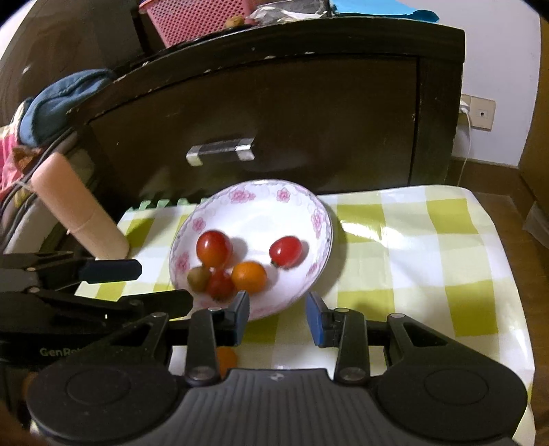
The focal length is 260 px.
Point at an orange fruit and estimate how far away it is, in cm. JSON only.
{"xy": [249, 276], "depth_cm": 24.6}
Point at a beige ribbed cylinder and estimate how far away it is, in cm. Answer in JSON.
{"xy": [79, 213], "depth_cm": 25.7}
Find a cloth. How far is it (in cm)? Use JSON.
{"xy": [429, 257], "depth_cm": 23.5}
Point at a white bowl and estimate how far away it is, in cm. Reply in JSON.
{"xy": [240, 196], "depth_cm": 33.3}
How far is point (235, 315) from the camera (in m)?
0.105
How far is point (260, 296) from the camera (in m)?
0.256
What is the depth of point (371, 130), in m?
0.246
